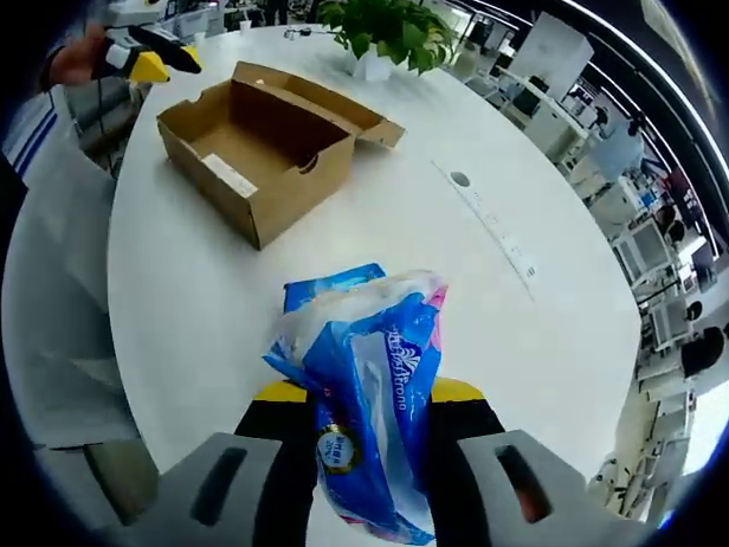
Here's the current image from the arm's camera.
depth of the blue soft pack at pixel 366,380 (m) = 0.074
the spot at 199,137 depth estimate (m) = 0.330
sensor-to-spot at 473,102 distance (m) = 0.679
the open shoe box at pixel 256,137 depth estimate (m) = 0.352
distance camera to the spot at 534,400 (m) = 0.264
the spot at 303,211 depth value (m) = 0.298
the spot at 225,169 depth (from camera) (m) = 0.234
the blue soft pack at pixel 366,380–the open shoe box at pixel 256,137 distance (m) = 0.427
